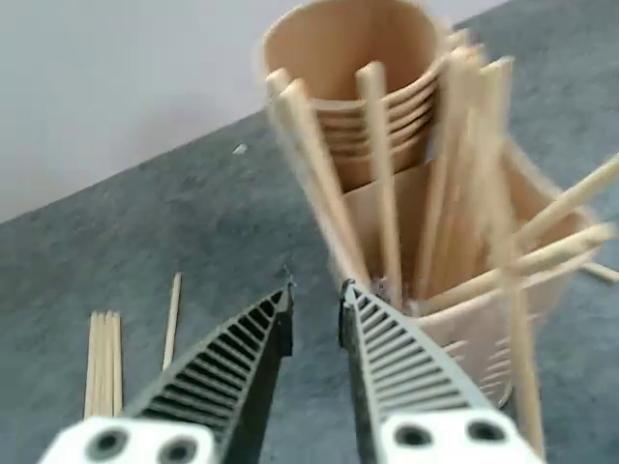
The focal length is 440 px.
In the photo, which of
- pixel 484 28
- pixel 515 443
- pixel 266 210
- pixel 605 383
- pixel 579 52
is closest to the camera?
pixel 515 443

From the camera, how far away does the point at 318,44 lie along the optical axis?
201mm

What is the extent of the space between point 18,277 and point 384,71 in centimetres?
35.0

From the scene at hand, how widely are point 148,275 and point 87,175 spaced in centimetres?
15.3

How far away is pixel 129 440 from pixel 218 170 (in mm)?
355

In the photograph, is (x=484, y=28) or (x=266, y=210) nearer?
(x=266, y=210)

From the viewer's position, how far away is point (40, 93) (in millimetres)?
368

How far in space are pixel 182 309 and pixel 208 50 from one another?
0.766 feet

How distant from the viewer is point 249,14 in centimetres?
38.9

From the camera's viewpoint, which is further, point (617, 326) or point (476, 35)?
point (476, 35)

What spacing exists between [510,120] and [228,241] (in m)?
0.261

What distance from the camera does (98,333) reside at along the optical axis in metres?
0.327

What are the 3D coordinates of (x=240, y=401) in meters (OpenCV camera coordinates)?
(-0.014, 0.034, 0.088)

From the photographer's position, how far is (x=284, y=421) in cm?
26.4

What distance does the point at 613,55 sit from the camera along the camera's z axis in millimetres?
403

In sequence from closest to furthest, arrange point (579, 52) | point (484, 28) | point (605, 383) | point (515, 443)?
point (515, 443) → point (605, 383) → point (579, 52) → point (484, 28)

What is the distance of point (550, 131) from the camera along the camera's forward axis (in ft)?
1.187

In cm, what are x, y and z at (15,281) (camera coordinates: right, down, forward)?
(-25.0, 4.2, 37.4)

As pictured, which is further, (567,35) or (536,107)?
(567,35)

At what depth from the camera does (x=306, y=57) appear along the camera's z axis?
200 mm

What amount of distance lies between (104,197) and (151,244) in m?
0.088

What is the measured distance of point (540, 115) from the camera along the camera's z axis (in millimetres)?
375

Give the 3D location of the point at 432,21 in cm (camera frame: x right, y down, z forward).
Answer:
(5.0, -8.5, 17.7)
